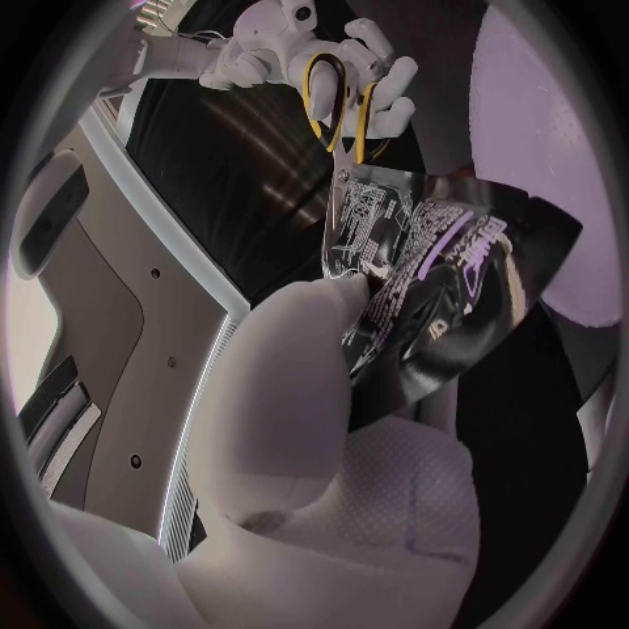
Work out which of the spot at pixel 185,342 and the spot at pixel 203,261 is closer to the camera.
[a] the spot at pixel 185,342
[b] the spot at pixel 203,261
a
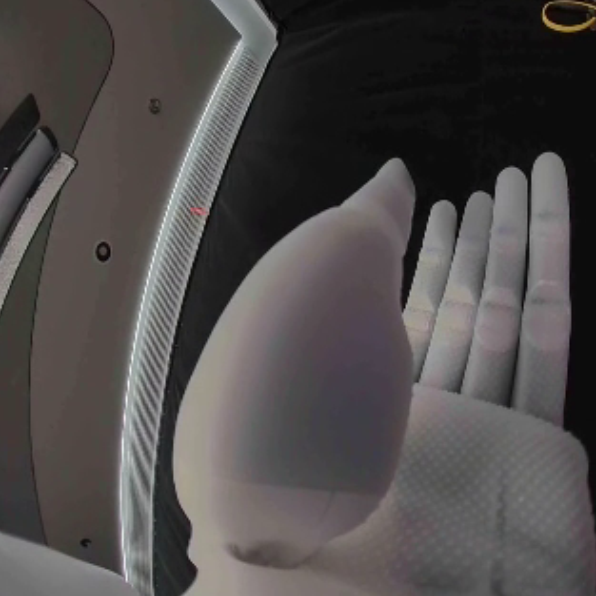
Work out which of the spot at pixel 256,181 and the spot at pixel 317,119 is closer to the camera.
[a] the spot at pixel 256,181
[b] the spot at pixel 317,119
b
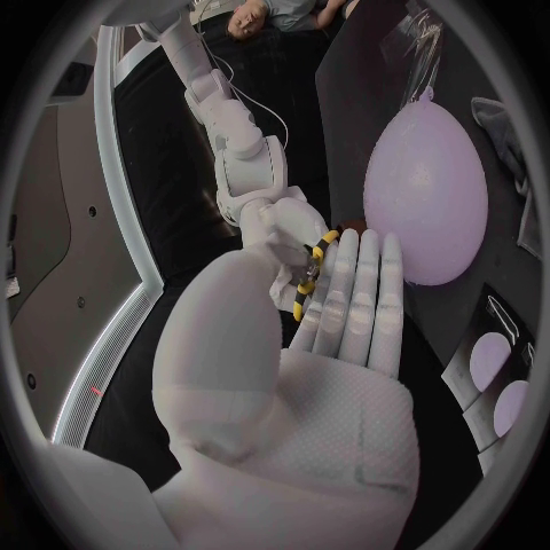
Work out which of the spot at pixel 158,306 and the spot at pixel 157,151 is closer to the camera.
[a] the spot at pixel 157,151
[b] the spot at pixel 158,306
a
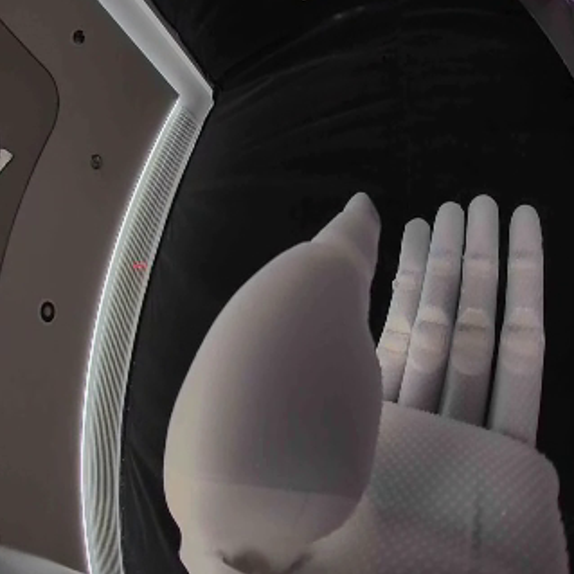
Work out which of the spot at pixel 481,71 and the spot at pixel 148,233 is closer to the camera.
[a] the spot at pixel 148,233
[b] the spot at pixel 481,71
b
